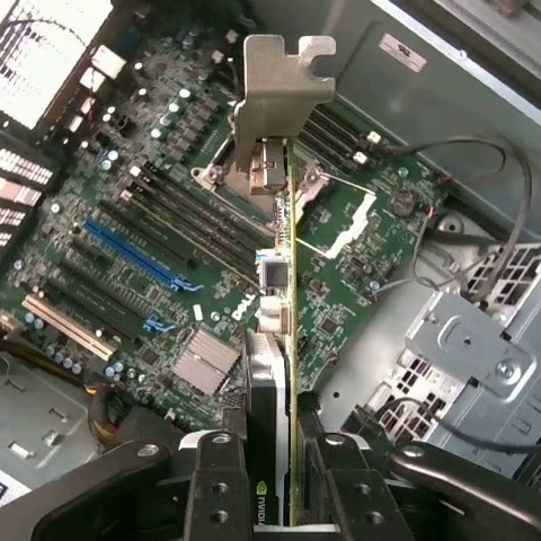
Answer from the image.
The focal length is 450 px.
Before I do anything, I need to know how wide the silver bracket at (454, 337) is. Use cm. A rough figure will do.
It measures about 5 cm.
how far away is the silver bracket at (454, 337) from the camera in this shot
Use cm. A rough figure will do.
31 cm, roughly.
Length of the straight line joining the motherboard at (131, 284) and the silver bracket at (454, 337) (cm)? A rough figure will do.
It's about 26 cm.
